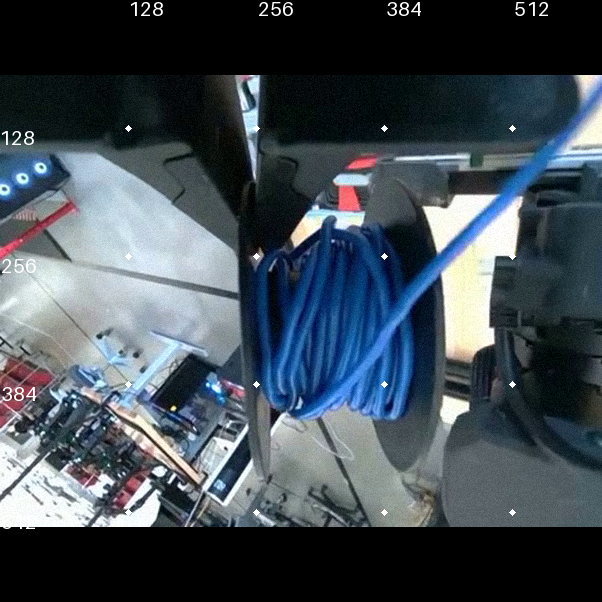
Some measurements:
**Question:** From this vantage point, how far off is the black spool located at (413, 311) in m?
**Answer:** 0.11

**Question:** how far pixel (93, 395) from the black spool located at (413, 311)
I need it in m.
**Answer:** 3.75

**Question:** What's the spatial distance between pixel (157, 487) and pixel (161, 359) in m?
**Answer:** 1.29

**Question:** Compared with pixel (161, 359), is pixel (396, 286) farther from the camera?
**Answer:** No

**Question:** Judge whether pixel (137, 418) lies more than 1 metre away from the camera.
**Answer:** Yes

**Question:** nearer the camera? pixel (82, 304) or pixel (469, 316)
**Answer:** pixel (469, 316)

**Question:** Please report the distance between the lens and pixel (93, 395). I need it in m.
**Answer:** 3.32

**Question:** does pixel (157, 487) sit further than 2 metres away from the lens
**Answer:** Yes

